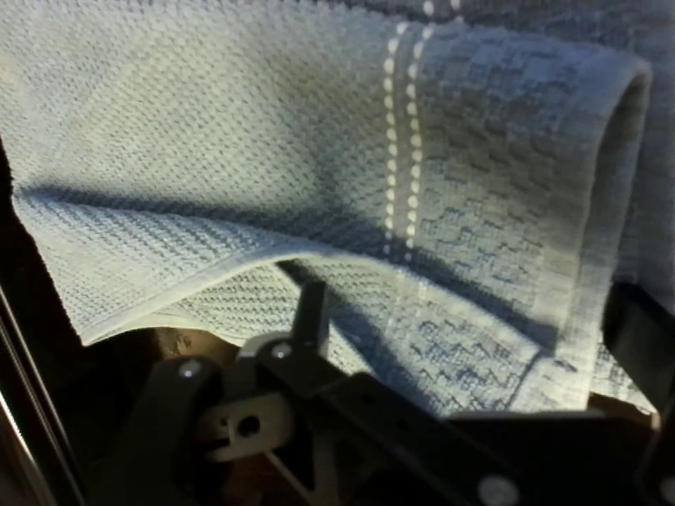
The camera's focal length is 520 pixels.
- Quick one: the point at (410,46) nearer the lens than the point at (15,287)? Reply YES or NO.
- YES
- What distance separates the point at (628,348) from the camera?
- Approximately 5.4 in.
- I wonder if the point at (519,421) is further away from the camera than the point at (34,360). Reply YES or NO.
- NO
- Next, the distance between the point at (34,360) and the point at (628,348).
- I get 21.4 in.
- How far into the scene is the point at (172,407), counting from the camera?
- The depth is 4.0 in.
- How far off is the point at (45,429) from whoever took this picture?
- Looks like 21.3 in.
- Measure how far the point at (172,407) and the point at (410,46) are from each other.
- Close to 4.5 in.
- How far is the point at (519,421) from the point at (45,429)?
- That's roughly 22.4 in.
